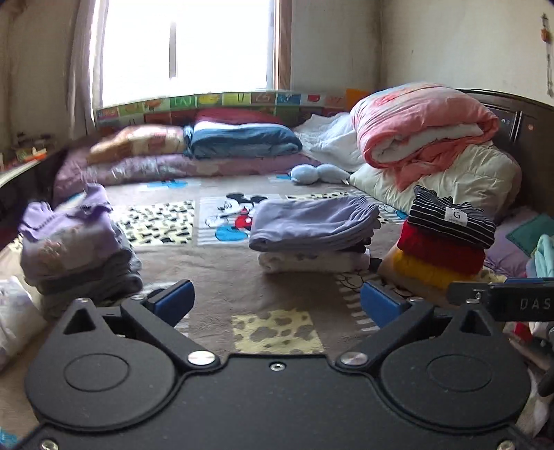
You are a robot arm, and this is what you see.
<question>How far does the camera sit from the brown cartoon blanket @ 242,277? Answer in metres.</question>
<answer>Maybe 0.54 m.</answer>
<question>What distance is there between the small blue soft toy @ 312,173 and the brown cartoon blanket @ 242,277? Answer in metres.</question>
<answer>About 0.67 m, straight-line.</answer>
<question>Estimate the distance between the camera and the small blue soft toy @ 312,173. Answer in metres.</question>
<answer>Its depth is about 1.08 m.</answer>
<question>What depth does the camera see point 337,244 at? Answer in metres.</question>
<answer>The camera is 0.51 m from point 337,244.</answer>
